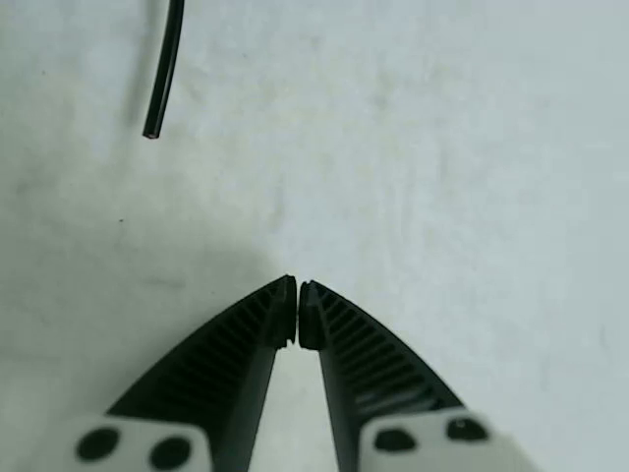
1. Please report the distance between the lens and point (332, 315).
0.113 m.
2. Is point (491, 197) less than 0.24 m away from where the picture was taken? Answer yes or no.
Yes.
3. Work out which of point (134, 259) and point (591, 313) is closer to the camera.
Point (134, 259).
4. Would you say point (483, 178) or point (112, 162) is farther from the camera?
Point (483, 178).
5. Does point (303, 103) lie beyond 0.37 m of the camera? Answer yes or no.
No.
